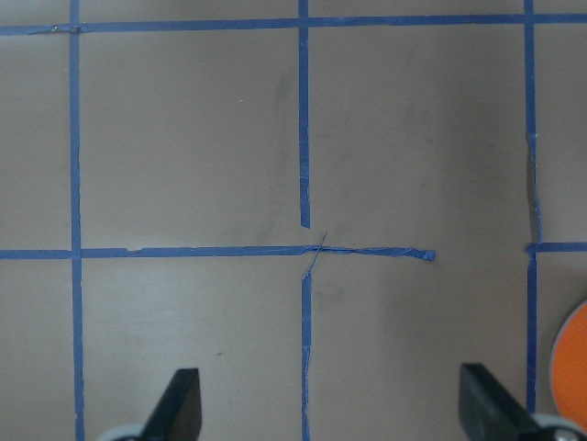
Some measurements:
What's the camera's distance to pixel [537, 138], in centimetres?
44.3 cm
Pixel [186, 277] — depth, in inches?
17.7 in
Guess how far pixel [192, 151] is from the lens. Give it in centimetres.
44.9 cm
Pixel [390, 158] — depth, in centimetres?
44.6 cm
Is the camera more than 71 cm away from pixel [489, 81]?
no
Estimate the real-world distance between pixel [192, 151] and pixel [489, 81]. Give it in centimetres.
31.9 cm
